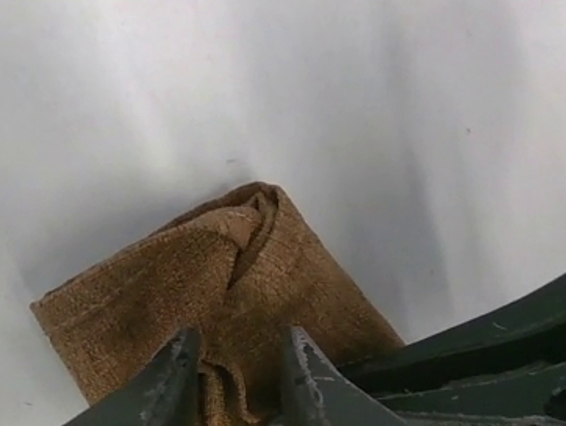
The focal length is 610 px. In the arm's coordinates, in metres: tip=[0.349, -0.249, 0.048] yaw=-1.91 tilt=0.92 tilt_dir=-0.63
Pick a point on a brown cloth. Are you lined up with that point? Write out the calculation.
Brown cloth: pixel (236, 271)
Spot straight below the gripper: (212, 333)
Error right in the picture ~ 0.006 m
Error up in the picture ~ 0.017 m
Picture right, in the arm's axes = (cos(yaw), sin(yaw)) = (cos(-1.91), sin(-1.91)) = (-0.333, -0.943)
Picture up, in the arm's axes = (-sin(yaw), cos(yaw)) = (0.943, -0.333)
Move = error right * picture right + error up * picture up = 0.006 * (-0.333, -0.943) + 0.017 * (0.943, -0.333) = (0.014, -0.011) m
Goal = tip + move = (0.349, -0.249) + (0.014, -0.011) = (0.363, -0.260) m
Distance to move = sqrt(0.014**2 + (-0.011)**2) = 0.018 m
Lined up (within 0.02 m)? 0.018 < 0.02, so yes
